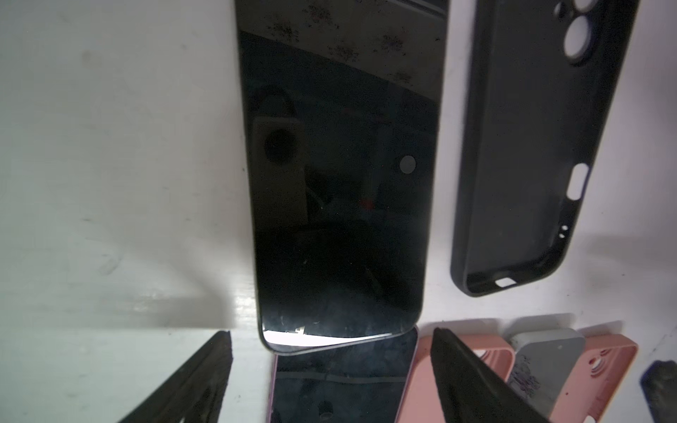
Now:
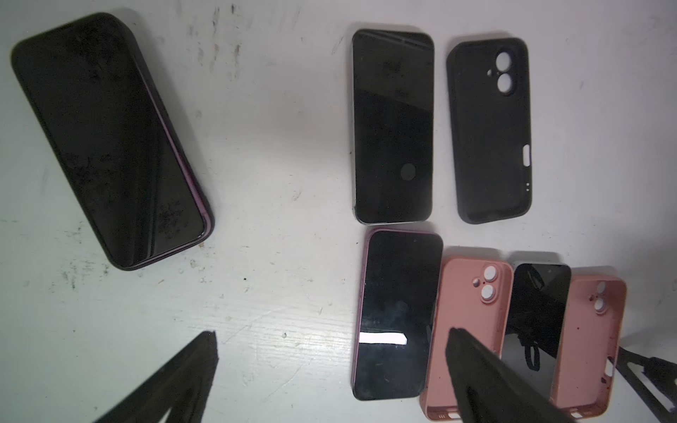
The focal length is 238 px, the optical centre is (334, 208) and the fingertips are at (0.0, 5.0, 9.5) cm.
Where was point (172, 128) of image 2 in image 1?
out of view
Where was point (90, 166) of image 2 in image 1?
out of view
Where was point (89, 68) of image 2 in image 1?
out of view
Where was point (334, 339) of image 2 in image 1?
out of view
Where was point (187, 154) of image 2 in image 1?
out of view
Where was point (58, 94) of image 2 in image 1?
out of view
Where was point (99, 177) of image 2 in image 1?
out of view
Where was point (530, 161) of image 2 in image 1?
[583, 191]
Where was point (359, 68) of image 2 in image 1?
out of view
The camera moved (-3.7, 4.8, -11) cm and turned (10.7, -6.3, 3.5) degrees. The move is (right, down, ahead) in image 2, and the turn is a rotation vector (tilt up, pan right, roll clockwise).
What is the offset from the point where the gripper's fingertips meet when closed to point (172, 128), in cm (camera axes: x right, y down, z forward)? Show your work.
In image 1: out of view, so can't triangulate
Depth by eye ≈ 17.1 cm
Right of the camera ≈ -11.7 cm
Down from the camera ≈ -5.4 cm
From the fingertips = (right, down, depth) − fingertips = (-11.7, -5.4, 17.1) − (0.0, 5.0, 9.5) = (-11.7, -10.4, 7.6) cm
Between the fingers? no
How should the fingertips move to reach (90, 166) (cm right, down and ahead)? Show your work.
In image 1: out of view, so can't triangulate
Depth by eye ≈ 16.3 cm
Right of the camera ≈ -16.7 cm
Down from the camera ≈ -2.7 cm
From the fingertips = (right, down, depth) − fingertips = (-16.7, -2.7, 16.3) − (0.0, 5.0, 9.5) = (-16.7, -7.7, 6.8) cm
Between the fingers? no
